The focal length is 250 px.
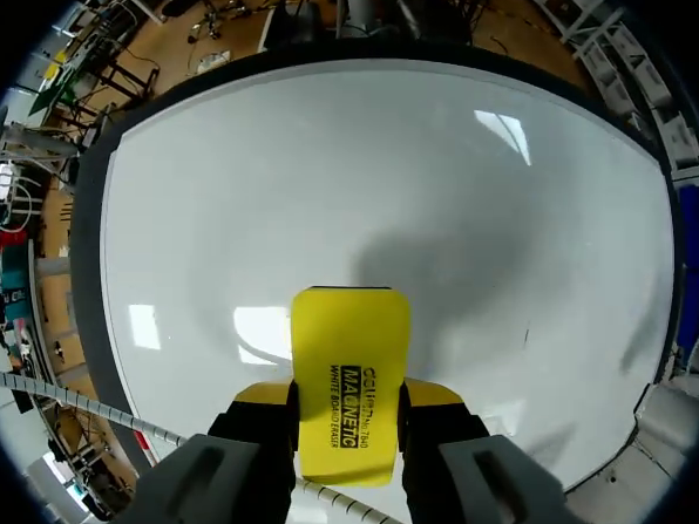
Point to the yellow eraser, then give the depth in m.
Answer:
(350, 339), 0.089 m

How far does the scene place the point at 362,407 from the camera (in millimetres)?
86

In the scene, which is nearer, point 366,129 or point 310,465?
point 310,465

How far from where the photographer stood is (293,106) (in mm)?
170

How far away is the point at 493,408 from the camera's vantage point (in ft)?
0.526

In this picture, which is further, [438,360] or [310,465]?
[438,360]

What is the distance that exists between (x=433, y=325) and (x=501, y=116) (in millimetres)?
185

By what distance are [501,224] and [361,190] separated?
0.351 feet

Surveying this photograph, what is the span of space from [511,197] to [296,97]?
7.48 inches

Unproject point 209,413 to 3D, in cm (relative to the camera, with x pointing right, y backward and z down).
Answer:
(-13.8, -18.0, 14.6)

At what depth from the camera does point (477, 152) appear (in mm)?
159

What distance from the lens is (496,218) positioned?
0.522 ft

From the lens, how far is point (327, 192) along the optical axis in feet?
0.553

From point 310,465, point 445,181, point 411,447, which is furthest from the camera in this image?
point 445,181

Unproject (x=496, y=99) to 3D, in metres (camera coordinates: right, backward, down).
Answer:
(0.130, -0.155, -0.147)

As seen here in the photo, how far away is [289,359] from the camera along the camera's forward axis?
17.3cm

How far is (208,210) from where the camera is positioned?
0.176 m

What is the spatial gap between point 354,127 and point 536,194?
15.6 centimetres
